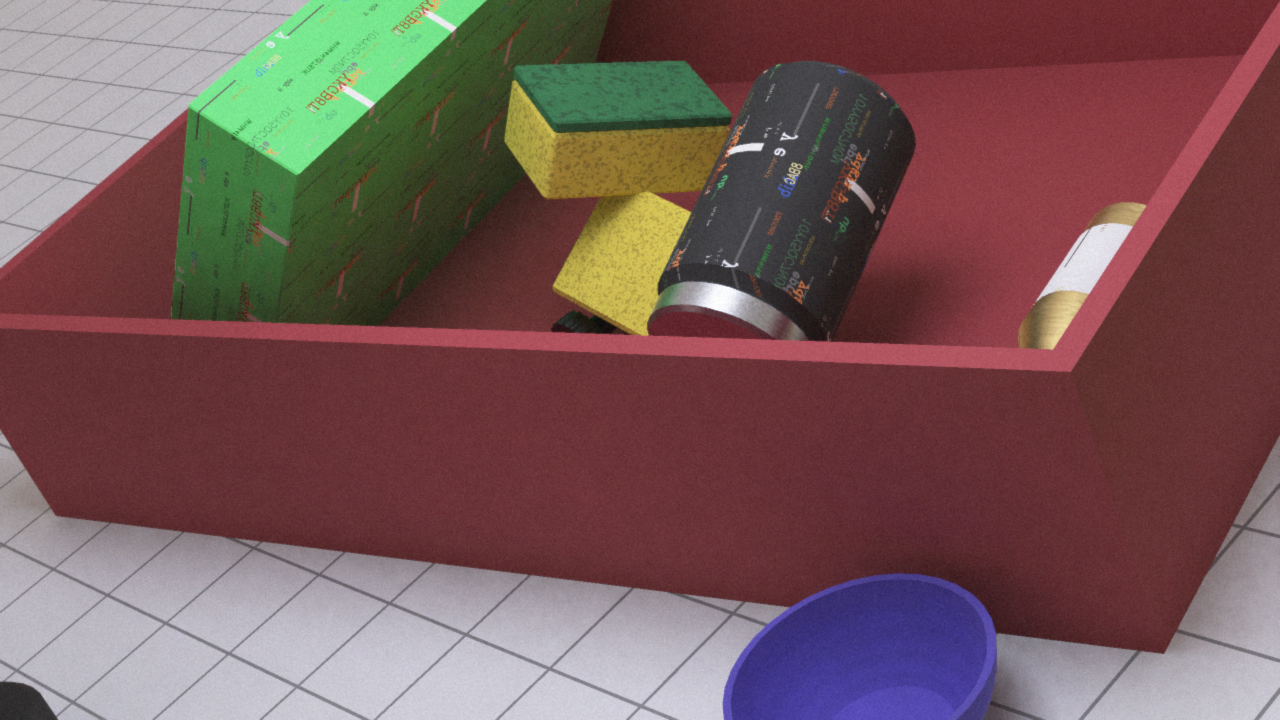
Is the distance from the camera to the surface at (1193,181) greater than the distance to the box seen at (357,153)? Format: JSON
Answer:
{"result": false}
What's the depth to the sponge seen at (615,128) in cm? No need to be exact. Format: JSON
Answer:
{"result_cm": 97}
What's the depth of the surface at (1046,4) in this frame in cm? No need to be exact. Format: JSON
Answer:
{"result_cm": 109}
Please report the distance between the lens and the jar seen at (788,209). Use cm. No need to be exact. Format: JSON
Answer:
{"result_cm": 88}
